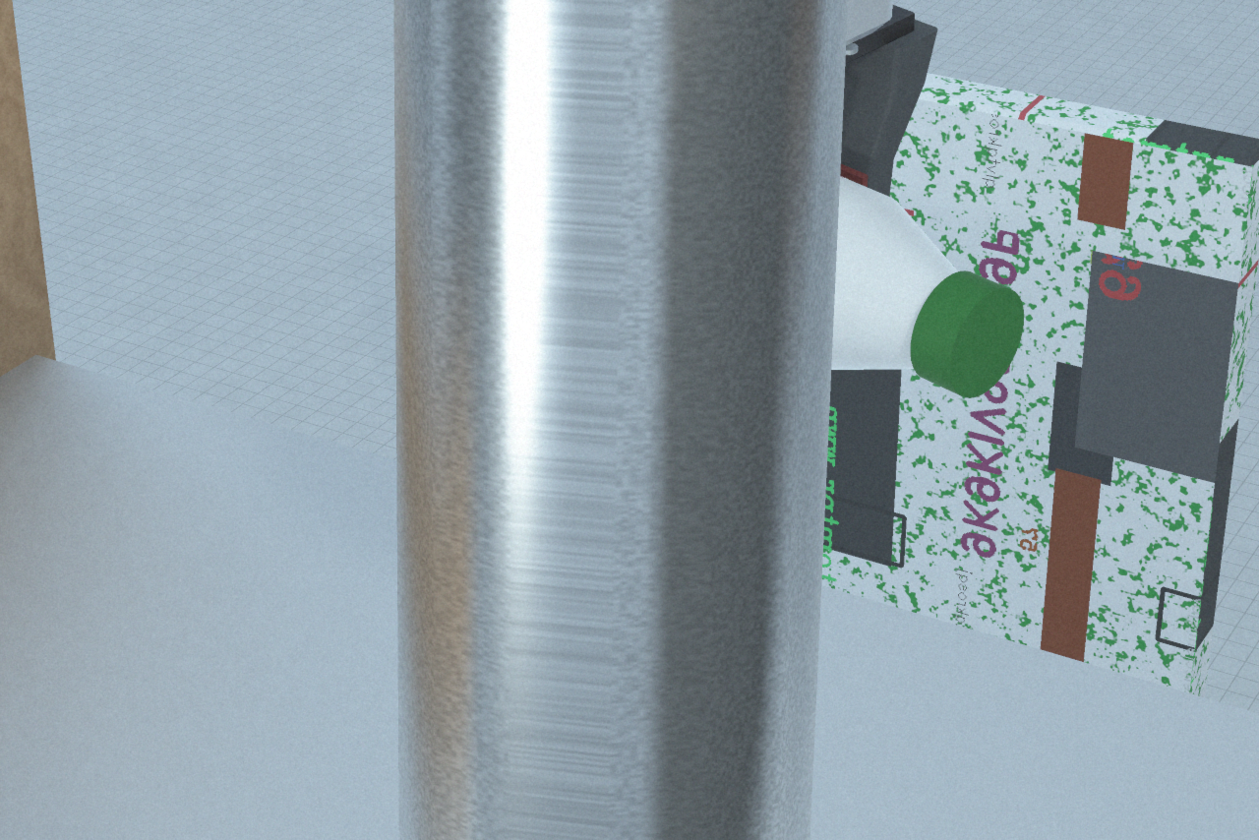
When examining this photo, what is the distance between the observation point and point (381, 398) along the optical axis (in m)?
3.011

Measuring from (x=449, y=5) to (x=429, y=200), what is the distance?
25 millimetres

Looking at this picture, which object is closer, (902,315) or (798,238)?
(798,238)

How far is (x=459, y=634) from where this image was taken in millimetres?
351

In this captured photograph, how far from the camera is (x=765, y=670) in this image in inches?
13.93

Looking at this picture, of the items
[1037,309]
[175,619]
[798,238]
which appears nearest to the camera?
[798,238]

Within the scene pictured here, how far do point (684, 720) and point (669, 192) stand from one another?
7.0cm

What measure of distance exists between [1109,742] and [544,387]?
2.032 feet

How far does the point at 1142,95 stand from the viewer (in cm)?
377.8

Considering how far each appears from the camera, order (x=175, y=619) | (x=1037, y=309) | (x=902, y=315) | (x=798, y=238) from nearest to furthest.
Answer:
(x=798, y=238) < (x=902, y=315) < (x=175, y=619) < (x=1037, y=309)

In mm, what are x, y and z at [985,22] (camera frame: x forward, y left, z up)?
(4032, -534, 598)

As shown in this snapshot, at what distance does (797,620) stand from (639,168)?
0.070 metres

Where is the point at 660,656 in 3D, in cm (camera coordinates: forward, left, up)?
(34.5, -0.4, -3.0)

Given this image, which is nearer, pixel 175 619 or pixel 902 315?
pixel 902 315

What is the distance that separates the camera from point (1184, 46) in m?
3.942

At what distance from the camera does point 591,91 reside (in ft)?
1.055

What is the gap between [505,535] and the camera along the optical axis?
342mm

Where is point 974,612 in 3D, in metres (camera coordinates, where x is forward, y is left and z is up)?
(2.098, -0.269, -0.150)

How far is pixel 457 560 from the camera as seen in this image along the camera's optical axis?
34.8 cm

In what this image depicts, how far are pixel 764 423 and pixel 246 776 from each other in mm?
590

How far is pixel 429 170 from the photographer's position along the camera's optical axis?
1.103ft

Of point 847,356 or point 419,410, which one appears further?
point 847,356

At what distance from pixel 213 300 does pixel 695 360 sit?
294.1 cm
